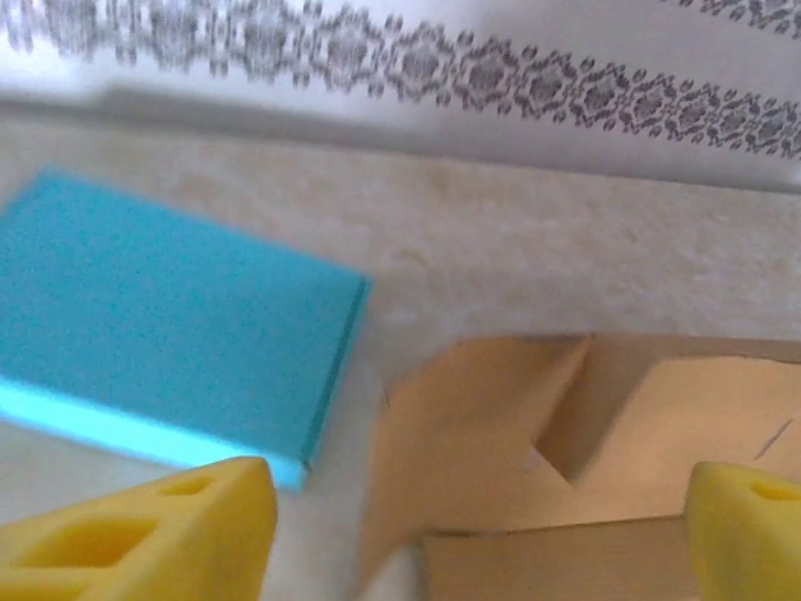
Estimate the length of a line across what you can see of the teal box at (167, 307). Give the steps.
Actual span ≈ 13.7 cm
Edge pixels: (119, 450), (197, 219)
Span in the image = √((197 - 119)² + (450 - 219)²) = 244 px
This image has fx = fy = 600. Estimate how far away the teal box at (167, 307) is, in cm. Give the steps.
Distance = focal length · actual span / span in the image = 600 · 13.7 / 244 = 33.7 cm
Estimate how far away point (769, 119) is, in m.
0.650
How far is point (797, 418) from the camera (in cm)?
28.9
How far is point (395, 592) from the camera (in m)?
0.298
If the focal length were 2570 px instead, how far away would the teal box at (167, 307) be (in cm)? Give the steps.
Distance = focal length · actual span / span in the image = 2570 · 13.7 / 244 = 144.3 cm
